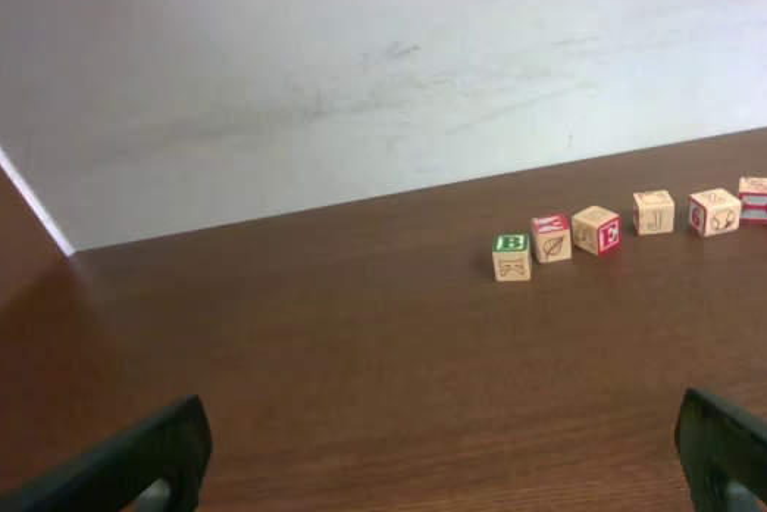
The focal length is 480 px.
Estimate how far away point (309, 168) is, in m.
0.62
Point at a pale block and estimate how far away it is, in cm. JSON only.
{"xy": [653, 208], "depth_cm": 42.4}
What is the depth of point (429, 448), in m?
0.29
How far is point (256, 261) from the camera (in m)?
0.54
